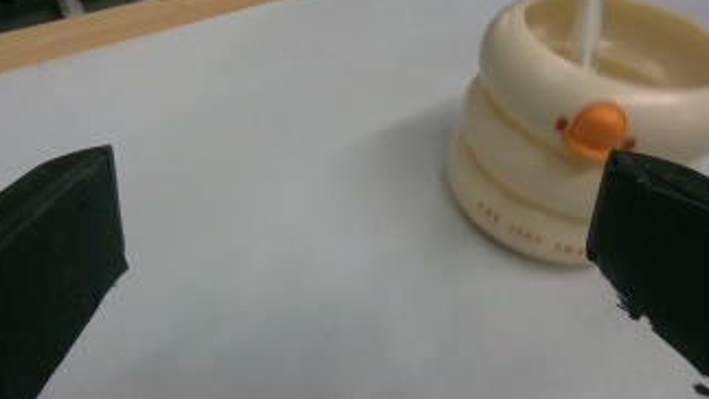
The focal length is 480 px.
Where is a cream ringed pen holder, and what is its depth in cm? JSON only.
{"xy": [659, 101], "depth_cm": 16.2}
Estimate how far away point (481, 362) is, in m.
0.19
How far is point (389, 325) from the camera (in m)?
0.20
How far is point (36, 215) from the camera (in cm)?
6.5
